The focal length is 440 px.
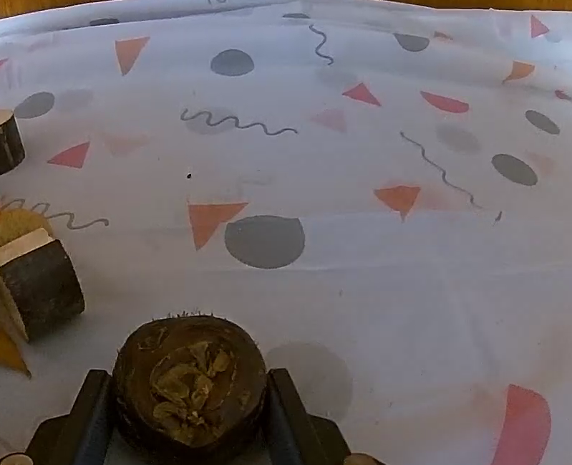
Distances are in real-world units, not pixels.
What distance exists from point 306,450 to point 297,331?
5.8 centimetres

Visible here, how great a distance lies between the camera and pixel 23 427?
101mm

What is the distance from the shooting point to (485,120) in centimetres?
27.5

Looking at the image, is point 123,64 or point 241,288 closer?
point 241,288

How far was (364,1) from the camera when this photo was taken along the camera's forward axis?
0.408 m

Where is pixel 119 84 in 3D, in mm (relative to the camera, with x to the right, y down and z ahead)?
(-109, -103, 272)

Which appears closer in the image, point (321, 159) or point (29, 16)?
point (321, 159)

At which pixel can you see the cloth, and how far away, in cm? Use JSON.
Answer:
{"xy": [411, 230], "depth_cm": 18.1}

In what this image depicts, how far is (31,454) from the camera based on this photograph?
68 millimetres

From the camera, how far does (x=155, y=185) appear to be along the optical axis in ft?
0.634

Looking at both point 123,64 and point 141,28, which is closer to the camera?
point 123,64

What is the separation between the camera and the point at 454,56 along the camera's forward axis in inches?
11.99

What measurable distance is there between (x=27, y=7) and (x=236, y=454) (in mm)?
477

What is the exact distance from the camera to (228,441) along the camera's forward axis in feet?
0.312

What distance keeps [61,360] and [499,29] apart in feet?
1.572

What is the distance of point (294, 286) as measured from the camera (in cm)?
15.3

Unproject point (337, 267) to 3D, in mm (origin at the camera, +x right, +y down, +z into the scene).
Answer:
(19, 13, 161)

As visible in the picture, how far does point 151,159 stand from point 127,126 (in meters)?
0.042

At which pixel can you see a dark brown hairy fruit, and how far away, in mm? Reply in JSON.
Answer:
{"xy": [190, 395], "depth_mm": 97}
